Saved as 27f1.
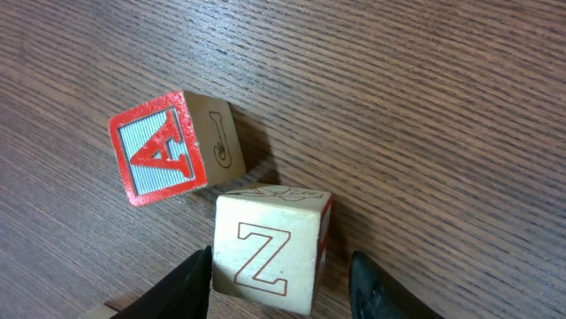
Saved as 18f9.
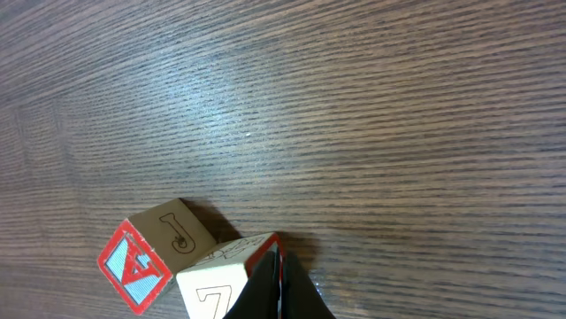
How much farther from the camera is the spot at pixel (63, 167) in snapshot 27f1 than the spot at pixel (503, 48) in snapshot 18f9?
5.2 cm.

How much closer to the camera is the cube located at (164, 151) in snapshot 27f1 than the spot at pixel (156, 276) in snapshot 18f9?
2.1 cm.

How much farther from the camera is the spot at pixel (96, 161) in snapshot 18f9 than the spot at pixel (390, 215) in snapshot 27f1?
5.6 cm.

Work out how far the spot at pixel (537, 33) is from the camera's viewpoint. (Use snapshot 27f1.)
8.4 cm.

